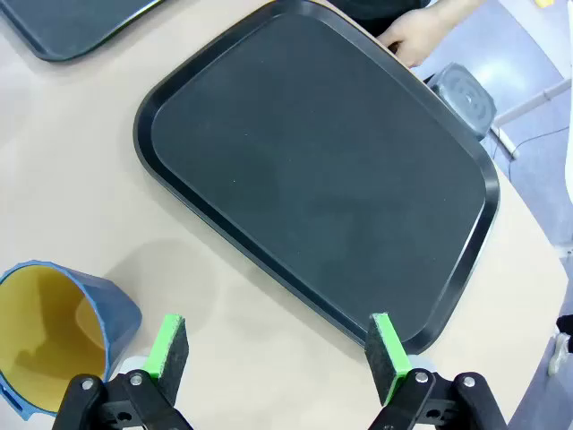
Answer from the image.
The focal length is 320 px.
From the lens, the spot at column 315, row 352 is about 262 mm away.
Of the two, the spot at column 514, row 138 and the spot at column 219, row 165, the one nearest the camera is the spot at column 219, row 165.
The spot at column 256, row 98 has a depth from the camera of 281 mm.
